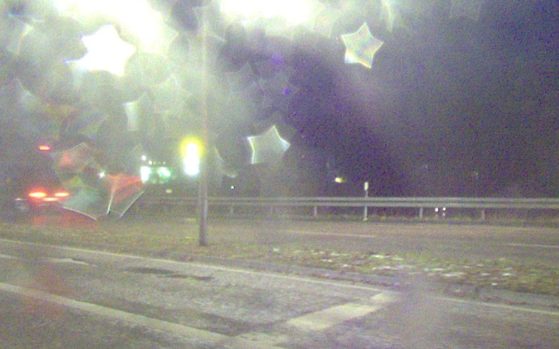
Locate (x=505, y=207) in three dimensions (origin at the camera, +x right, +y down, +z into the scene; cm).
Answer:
(700, 99, 1880)

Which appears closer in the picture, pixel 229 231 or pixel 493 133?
pixel 229 231

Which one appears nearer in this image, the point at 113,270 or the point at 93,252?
the point at 113,270

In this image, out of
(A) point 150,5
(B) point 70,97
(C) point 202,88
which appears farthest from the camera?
(B) point 70,97

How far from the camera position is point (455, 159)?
26240 mm

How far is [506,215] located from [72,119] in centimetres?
2248

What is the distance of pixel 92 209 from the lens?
31021 millimetres

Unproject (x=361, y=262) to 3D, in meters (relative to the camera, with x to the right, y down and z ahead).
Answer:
(1.25, 1.29, 9.26)

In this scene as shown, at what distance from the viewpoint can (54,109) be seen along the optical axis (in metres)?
32.1

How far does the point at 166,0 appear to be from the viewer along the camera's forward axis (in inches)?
89.7

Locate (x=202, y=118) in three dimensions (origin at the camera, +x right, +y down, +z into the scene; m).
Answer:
(-1.45, -1.04, 11.89)

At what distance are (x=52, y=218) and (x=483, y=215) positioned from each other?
696 inches

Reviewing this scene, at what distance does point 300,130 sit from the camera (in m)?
54.1

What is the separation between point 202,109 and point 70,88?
884 inches

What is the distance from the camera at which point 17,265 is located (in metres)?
10.6

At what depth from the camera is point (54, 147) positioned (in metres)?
32.3

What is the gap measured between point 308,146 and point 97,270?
44499 millimetres

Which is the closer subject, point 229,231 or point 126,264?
point 126,264

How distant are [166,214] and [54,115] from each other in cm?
755

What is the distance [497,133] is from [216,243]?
66088 mm

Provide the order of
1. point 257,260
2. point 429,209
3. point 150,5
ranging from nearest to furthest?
point 150,5 → point 257,260 → point 429,209

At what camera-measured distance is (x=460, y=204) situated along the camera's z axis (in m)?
19.4

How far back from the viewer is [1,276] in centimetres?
952
